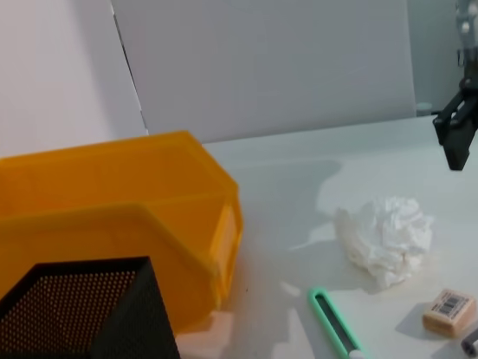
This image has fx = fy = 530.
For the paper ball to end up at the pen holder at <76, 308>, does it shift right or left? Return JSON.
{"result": "left"}

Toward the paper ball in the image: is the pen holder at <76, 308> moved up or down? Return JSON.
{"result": "up"}

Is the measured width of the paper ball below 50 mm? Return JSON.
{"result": false}

